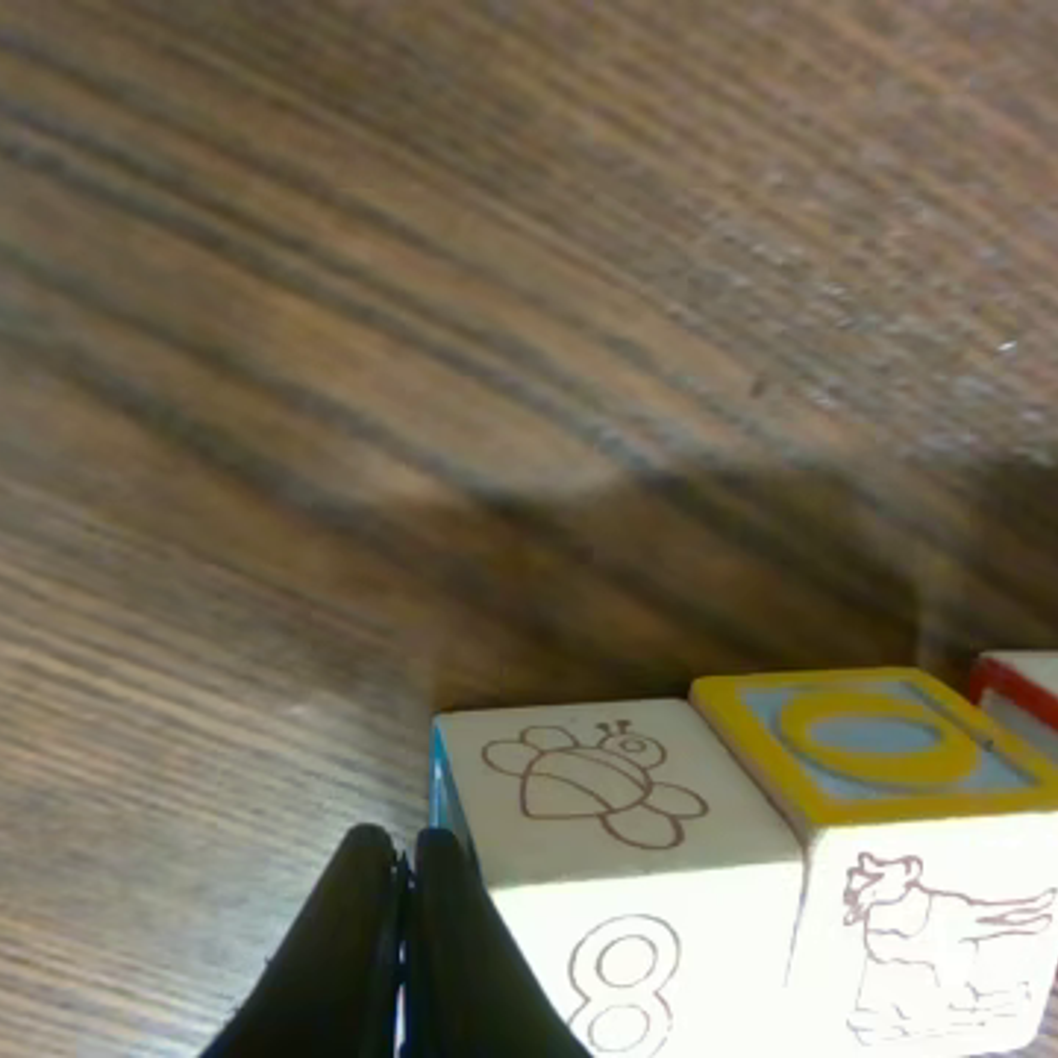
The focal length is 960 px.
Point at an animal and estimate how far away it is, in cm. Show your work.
Location: (586, 780)
Edge pixels: (485, 743), (703, 804)
Span in the image = √((703 - 485)² + (804 - 743)²) = 226 px
Actual span ≈ 2.3 cm
Distance from the camera = focal length · actual span / span in the image = 960 · 2.3 / 226 = 9.8 cm
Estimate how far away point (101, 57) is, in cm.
8.7
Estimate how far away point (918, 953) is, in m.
0.092
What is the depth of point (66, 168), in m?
0.089
